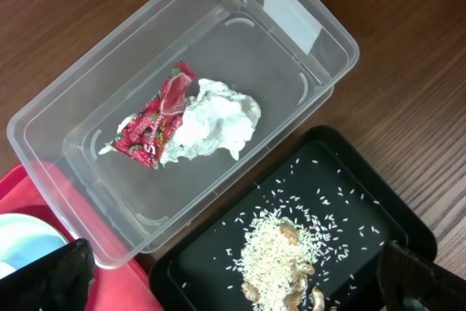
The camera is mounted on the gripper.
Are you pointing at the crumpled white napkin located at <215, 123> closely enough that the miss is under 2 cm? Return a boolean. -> False
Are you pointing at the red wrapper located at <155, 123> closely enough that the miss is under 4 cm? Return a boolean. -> False
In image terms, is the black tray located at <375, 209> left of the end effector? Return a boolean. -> False
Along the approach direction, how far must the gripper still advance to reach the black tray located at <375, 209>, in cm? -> 21.7 cm from the fingertips.
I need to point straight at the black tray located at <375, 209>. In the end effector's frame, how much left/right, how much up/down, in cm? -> In gripper coordinates, pointing the fingers straight at the black tray located at <375, 209> calls for a shift of 16.5 cm to the right and 14.4 cm down.
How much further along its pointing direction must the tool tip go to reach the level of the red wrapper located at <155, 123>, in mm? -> Looks like 252 mm.
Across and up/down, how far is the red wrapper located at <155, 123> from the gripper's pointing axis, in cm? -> The in-plane displacement from the gripper axis to the red wrapper located at <155, 123> amounts to 9.5 cm to the left and 5.0 cm down.
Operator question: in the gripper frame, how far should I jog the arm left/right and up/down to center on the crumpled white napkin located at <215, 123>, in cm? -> To line the gripper up with the crumpled white napkin located at <215, 123> in its own frame, it should move 2.5 cm to the left and 5.4 cm down.
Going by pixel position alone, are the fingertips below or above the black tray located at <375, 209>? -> In the image, the fingertips are below the black tray located at <375, 209>.
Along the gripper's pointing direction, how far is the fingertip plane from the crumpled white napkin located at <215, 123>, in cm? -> The crumpled white napkin located at <215, 123> is 26.3 cm ahead.
